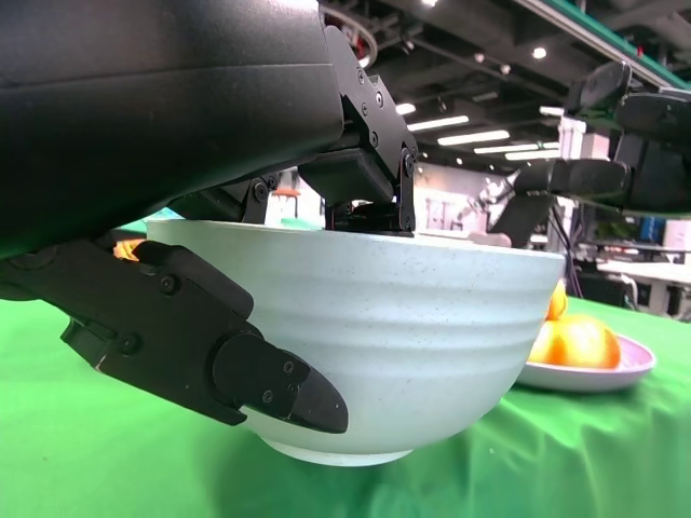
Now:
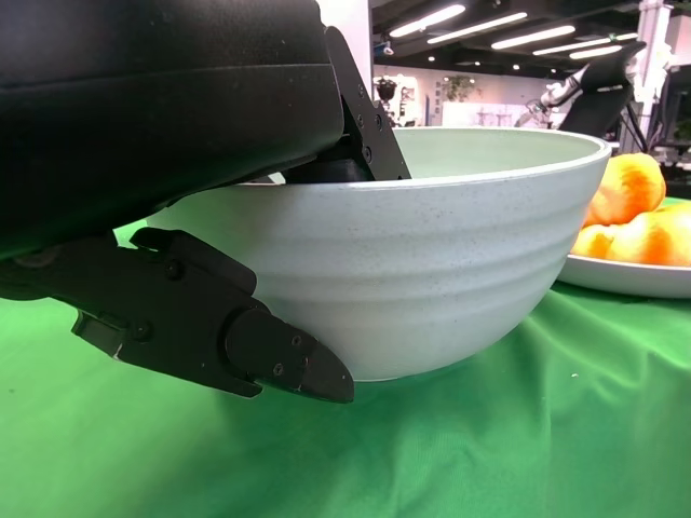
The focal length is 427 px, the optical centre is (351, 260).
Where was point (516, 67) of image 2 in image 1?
[459, 161]
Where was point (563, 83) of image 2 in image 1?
[498, 184]
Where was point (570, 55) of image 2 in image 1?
[505, 155]
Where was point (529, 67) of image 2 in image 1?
[470, 162]
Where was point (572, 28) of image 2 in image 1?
[507, 134]
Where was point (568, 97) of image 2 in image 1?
[503, 196]
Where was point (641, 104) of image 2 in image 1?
[564, 207]
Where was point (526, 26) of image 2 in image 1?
[467, 128]
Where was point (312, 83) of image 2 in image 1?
on the gripper
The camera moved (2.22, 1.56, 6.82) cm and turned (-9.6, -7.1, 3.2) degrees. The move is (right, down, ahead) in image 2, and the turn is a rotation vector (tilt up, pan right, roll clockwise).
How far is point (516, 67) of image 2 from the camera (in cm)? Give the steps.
Same point in image 1: (459, 161)
Lens distortion: small
Without the rotation = (459, 161) rotated by (9.6, 7.1, -3.2) degrees = (517, 68)
Disparity in x = 517 - 516 = 1 px, too small to triangulate
Depth by eye ≈ 535.4 cm
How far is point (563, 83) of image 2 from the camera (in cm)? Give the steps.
Same point in image 1: (498, 184)
Lens distortion: small
Without the rotation = (498, 184) rotated by (9.6, 7.1, -3.2) degrees = (562, 90)
Disparity in y = 90 - 83 = 7 px, too small to triangulate
Depth by eye ≈ 214.8 cm
